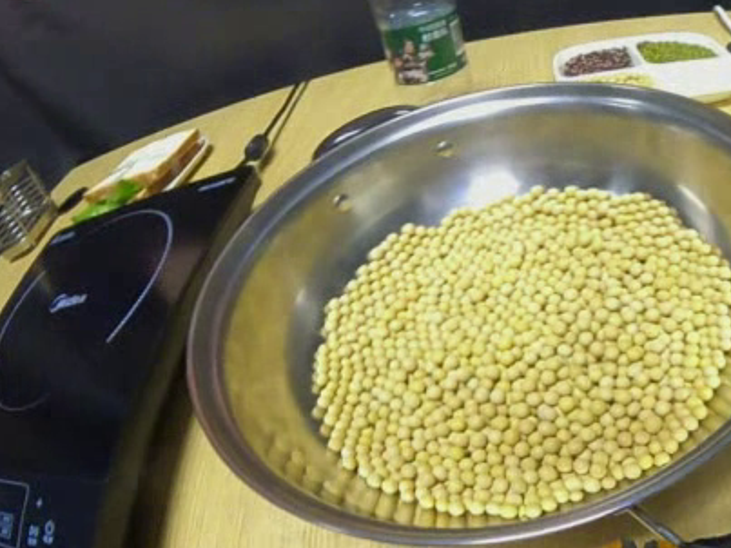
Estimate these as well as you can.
Query: I'm checking: pixel (309, 536) further than 18 centimeters from the camera?
Result: Yes.
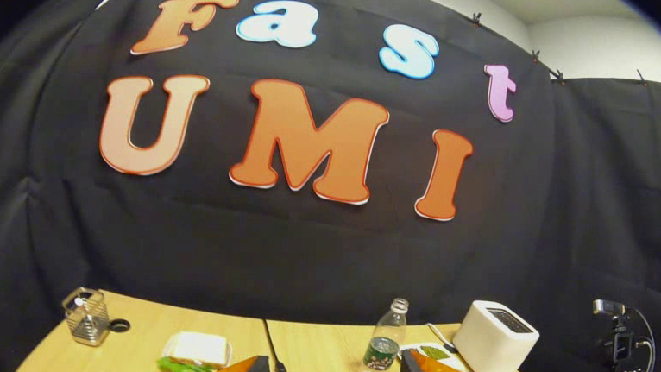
Query: I'm checking: pixel (317, 298) further than 100 centimeters from the camera?
Result: No.
